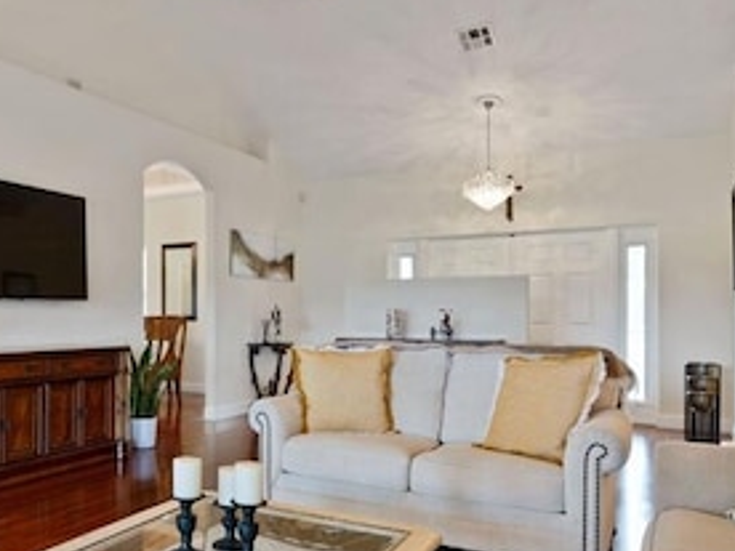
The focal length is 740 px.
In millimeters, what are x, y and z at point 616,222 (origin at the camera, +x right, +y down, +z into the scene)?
(2292, -491, 8037)

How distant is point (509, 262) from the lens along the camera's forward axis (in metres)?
8.38

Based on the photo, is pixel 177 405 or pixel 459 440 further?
pixel 177 405

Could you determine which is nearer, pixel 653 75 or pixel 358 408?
pixel 358 408

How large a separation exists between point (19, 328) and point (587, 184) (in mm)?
5770

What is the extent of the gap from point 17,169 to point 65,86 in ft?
2.71

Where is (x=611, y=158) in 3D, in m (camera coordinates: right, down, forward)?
(2.24, -1.12, 8.09)

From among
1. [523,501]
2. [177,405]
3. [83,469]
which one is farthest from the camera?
[177,405]

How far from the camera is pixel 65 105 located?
517 cm

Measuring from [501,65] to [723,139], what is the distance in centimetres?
242

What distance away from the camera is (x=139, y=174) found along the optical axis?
19.6 ft

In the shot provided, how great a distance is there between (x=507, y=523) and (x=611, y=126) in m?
5.33

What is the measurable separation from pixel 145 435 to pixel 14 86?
109 inches

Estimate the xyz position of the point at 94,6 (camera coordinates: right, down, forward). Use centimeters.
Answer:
(-222, -218, 574)

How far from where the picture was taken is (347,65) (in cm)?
676

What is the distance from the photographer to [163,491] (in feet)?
13.7

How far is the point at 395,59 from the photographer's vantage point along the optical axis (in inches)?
260

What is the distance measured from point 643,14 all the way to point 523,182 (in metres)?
2.65

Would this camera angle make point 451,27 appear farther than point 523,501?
Yes

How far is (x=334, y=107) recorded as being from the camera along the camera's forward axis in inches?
295

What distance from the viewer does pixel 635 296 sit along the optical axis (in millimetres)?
7968

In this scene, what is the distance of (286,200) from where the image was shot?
28.1 ft

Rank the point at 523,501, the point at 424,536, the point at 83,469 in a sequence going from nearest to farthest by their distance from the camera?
1. the point at 424,536
2. the point at 523,501
3. the point at 83,469
